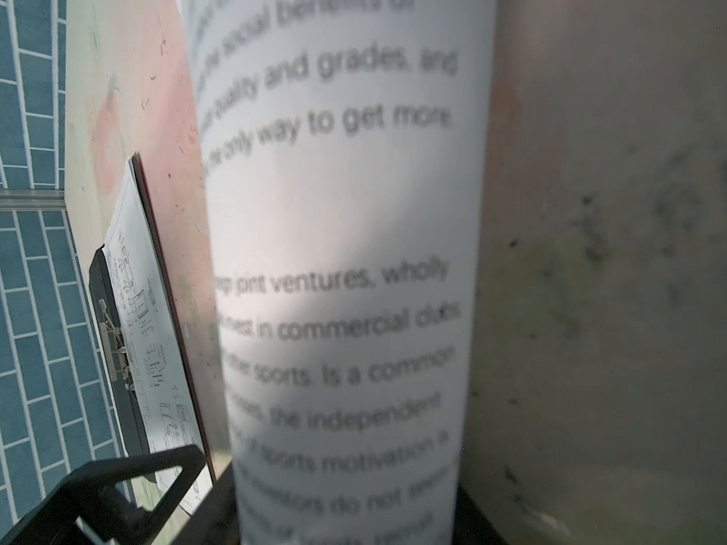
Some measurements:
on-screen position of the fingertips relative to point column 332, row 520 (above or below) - Above.
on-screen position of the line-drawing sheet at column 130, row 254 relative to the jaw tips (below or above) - Above.
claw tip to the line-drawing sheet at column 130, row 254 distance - 301 mm.
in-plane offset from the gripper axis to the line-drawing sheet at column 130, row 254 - Left by 196 mm; down by 25 mm.
